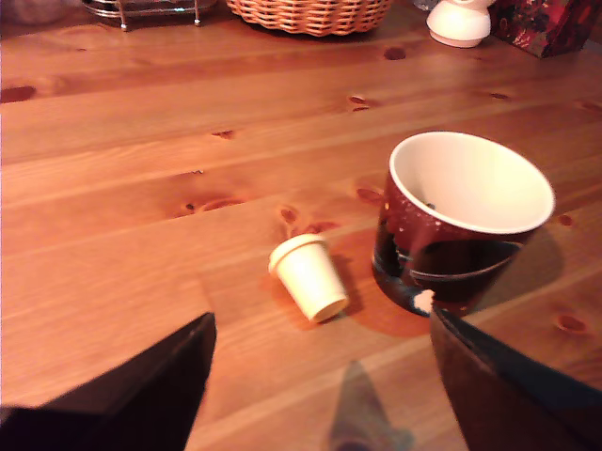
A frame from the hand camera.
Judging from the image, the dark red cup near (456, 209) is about 106 mm long.
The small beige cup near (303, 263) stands 36 mm high.
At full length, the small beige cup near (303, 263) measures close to 48 mm.
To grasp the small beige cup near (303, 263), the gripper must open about 28 mm.
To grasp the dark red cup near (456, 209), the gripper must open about 76 mm.
